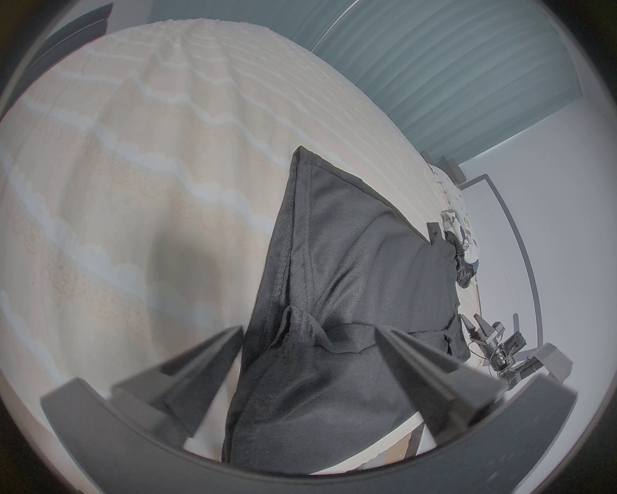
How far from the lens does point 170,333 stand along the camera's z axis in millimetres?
69

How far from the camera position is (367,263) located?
0.173 metres

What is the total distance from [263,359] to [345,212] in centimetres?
15.6

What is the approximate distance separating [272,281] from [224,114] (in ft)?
0.563

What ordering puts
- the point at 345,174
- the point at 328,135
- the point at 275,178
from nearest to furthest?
the point at 275,178 < the point at 345,174 < the point at 328,135

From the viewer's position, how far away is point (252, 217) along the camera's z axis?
12.0 cm

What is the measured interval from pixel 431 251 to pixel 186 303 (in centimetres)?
43.5

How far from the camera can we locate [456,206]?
2.841 feet

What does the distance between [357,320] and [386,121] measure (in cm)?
105.4

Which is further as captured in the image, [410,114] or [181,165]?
[410,114]

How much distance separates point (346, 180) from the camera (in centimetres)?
20.4

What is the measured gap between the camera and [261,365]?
0.287 feet

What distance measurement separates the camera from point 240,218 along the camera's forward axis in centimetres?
11.4

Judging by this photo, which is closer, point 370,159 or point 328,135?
point 328,135

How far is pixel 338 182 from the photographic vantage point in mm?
192

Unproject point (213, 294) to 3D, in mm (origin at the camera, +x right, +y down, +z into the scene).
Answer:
(-57, 28, 90)

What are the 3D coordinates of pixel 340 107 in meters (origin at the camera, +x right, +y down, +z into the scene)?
(0.082, -0.359, 0.348)

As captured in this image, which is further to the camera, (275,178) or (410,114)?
(410,114)

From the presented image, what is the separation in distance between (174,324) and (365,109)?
81.7cm

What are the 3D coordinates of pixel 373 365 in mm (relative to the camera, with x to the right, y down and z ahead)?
(62, 112, 132)

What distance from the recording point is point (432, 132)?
1126 millimetres

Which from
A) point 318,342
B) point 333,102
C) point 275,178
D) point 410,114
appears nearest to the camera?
point 318,342

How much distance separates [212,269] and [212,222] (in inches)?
1.28
